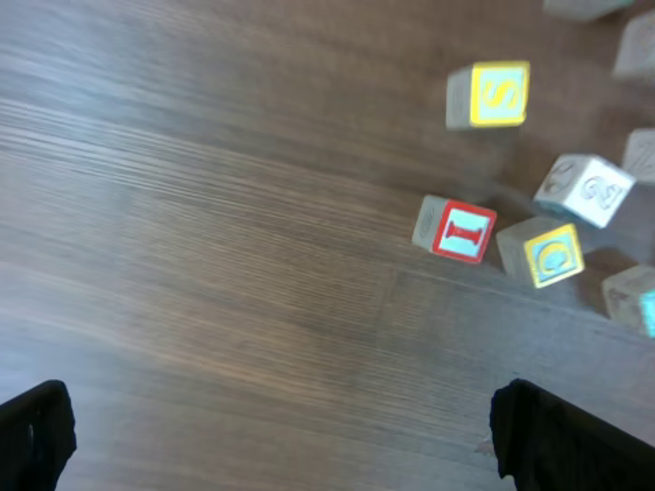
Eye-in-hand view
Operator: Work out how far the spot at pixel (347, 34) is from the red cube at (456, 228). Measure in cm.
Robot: 12.2 centimetres.
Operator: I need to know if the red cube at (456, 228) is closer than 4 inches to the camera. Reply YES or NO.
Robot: NO.
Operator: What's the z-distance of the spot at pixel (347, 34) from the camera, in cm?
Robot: 24.7 centimetres.
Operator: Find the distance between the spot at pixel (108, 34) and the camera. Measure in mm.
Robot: 228 millimetres.
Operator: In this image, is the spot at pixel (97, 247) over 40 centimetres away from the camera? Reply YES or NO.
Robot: NO.
